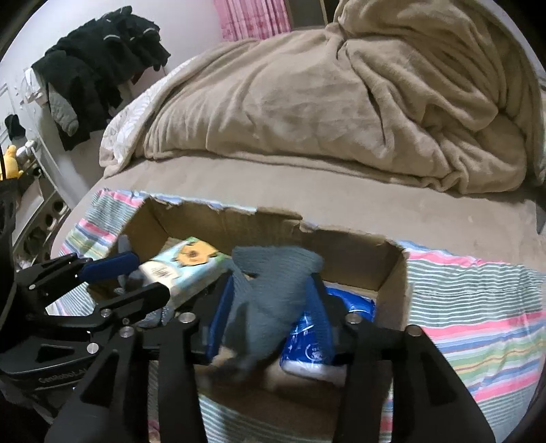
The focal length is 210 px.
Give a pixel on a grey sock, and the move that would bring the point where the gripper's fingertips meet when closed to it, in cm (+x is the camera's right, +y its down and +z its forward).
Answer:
[269, 300], offset (-0.1, 1.5, 0.6)

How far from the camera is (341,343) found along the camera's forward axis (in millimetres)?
66

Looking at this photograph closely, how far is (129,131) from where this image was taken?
0.49 meters

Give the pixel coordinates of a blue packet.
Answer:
(314, 344)

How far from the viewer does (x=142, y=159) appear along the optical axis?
530mm

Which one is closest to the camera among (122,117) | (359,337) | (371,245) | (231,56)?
(359,337)

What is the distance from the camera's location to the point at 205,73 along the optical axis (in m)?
0.45

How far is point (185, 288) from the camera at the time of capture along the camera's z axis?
0.483ft

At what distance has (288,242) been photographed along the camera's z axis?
163mm

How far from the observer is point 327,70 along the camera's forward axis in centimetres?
25.5

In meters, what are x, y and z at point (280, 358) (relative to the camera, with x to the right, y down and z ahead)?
(0.008, 0.098, 0.130)

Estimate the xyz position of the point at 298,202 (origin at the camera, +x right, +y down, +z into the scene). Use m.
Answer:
(0.040, -0.030, 0.295)

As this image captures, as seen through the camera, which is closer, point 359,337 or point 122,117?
point 359,337

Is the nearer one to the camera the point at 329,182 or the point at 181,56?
the point at 329,182

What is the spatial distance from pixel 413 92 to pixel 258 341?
0.34 meters

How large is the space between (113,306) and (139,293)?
0.02 meters

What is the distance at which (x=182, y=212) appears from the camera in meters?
0.20

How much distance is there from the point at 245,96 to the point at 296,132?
112mm

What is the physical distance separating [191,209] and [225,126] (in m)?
0.23
